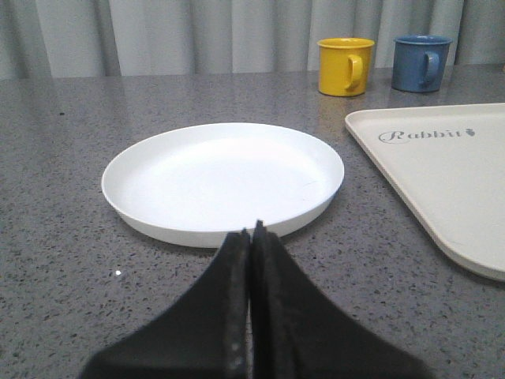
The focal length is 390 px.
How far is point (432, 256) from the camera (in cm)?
23.1
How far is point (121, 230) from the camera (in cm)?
26.5
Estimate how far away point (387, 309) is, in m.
0.196
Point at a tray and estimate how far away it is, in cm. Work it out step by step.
Location: (188, 185)
Opposite edges: (109, 202), (342, 163)
Apparent size = sqrt((342 - 109)**2 + (202 - 163)**2) = 236 px
Real size ~ 17.5 cm
Distance from the camera = focal length * real size / apparent size = 390 * 17.5 / 236 = 28.9 cm
